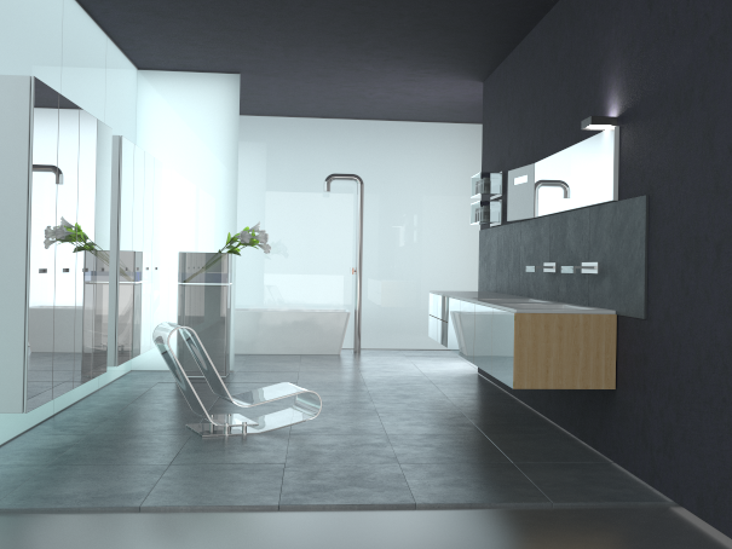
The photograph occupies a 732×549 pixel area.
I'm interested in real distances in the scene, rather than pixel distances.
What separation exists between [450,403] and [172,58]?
5419 mm

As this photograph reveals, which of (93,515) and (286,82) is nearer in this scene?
(93,515)

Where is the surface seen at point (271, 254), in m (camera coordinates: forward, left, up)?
(17.59, 1.52, 0.33)

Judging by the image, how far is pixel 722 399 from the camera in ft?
18.0

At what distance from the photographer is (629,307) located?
7122 millimetres

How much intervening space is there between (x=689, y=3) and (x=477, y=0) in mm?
3734

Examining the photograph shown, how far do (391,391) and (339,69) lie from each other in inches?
163

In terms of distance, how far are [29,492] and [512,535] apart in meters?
2.88

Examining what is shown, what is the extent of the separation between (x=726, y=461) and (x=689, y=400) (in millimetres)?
621

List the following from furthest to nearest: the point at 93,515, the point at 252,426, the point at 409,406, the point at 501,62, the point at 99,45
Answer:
the point at 501,62
the point at 99,45
the point at 409,406
the point at 252,426
the point at 93,515

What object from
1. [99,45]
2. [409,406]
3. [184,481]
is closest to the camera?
[184,481]

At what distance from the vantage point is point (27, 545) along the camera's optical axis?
5.36 metres

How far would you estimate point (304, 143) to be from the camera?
1759 cm

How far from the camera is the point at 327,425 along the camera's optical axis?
9.25 metres

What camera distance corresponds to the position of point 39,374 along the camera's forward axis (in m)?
7.55

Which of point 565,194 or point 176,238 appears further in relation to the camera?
point 176,238

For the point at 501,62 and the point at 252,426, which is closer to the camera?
the point at 252,426

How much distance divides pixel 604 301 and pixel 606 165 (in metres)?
1.00

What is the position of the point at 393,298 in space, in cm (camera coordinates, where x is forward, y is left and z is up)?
(1769, -47, -39)

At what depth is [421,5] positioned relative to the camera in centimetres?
987

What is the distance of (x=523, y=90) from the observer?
11.1 m

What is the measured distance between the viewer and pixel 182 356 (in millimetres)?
12941

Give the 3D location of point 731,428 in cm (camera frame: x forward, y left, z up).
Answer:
(538, -187, -79)
